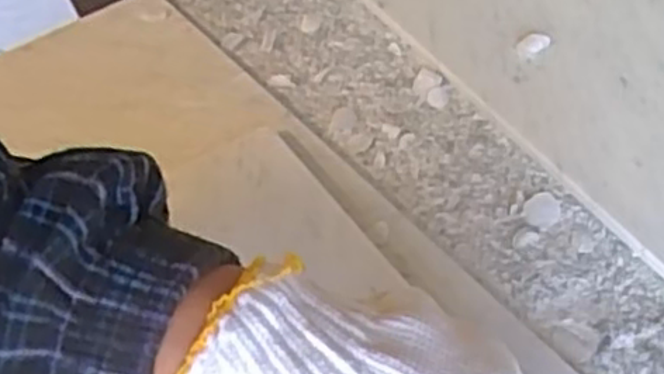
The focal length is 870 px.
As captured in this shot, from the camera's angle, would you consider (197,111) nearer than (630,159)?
No

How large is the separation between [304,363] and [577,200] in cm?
24.6

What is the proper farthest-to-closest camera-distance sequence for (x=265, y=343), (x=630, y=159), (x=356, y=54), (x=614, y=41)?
(x=356, y=54) > (x=614, y=41) > (x=630, y=159) > (x=265, y=343)

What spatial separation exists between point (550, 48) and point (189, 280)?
334 millimetres

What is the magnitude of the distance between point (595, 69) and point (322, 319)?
309mm

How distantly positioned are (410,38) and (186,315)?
0.349m

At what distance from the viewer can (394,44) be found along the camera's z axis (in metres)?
0.574

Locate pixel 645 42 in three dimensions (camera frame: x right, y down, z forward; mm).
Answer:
(194, -89, 511)

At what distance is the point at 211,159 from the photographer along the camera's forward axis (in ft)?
1.676

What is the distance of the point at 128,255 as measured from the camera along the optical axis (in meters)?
0.273

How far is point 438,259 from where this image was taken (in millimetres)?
442

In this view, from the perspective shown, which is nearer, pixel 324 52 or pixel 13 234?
pixel 13 234

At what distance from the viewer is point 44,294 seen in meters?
0.263

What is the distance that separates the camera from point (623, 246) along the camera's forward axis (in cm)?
43.0

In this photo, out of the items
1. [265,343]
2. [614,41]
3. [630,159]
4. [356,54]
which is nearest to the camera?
[265,343]

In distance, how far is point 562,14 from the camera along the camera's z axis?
1.806 ft

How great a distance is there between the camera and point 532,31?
535mm

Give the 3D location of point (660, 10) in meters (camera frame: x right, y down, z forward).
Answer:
(0.212, -0.114, 0.530)

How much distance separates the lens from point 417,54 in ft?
1.845

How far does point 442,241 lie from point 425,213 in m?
0.023

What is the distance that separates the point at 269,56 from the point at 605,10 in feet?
0.742

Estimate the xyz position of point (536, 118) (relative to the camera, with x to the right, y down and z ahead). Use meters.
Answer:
(0.120, -0.040, 0.498)

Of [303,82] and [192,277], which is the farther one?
[303,82]
